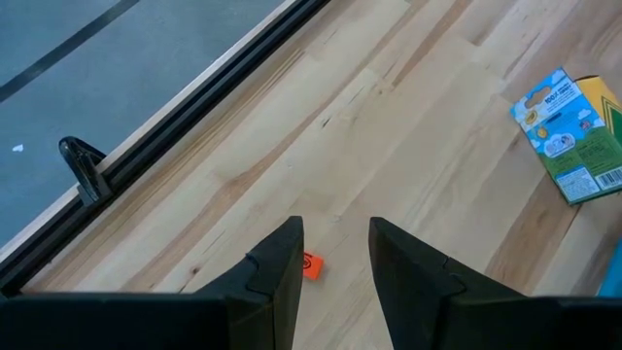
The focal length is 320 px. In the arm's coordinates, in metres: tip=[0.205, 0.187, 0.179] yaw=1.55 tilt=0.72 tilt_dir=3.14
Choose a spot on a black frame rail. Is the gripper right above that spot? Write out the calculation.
Black frame rail: pixel (186, 121)
Going straight down, the gripper lands at: (328, 276)
Offset right in the picture ≈ -0.153 m
Offset up in the picture ≈ 0.161 m
Picture right, in the arm's axes = (cos(yaw), sin(yaw)) = (cos(1.55), sin(1.55)) = (0.021, 1.000)
Picture up, in the arm's axes = (-sin(yaw), cos(yaw)) = (-1.000, 0.021)
Move = offset right × picture right + offset up × picture up = -0.153 × (0.021, 1.000) + 0.161 × (-1.000, 0.021) = (-0.164, -0.150) m
Target = tip + move = (0.205, 0.187) + (-0.164, -0.150) = (0.041, 0.037) m
Length of the move = √((-0.164)² + (-0.150)²) = 0.222 m
Lined up (within 0.02 m)? 0.222 ≥ 0.02, so no
